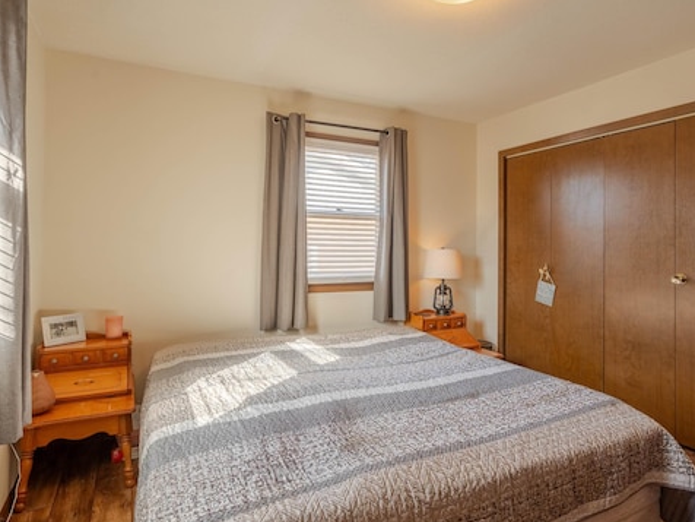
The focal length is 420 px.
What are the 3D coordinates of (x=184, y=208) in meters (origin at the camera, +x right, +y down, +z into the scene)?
(-1.12, -0.37, 2.98)

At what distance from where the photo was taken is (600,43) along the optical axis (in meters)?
2.34

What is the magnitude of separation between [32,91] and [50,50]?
47 centimetres

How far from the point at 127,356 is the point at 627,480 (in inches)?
101

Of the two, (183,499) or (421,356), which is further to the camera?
(421,356)

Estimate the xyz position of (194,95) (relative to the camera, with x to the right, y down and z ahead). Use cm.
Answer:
(-106, -116, 299)

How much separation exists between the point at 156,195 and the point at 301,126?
3.68ft

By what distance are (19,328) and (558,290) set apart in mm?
3311

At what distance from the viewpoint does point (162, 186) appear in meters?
2.92

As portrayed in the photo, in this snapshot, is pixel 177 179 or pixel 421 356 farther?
pixel 177 179

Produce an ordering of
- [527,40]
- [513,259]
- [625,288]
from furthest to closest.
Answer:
[513,259], [625,288], [527,40]

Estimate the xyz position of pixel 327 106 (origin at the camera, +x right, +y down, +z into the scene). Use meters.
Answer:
(-0.15, -1.24, 3.35)

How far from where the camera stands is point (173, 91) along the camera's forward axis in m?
2.94

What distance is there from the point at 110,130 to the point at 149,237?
0.72 m

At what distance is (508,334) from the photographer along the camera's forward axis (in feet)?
12.1

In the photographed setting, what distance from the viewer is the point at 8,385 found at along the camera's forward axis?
157 cm

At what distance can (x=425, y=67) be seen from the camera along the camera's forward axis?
275 cm

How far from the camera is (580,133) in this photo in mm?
3035

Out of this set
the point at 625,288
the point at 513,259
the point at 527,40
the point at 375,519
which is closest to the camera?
the point at 375,519

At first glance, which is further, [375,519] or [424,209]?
[424,209]

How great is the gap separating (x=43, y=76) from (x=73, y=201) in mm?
746

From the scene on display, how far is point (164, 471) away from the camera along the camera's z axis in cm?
125

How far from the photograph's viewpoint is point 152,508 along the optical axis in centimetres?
110
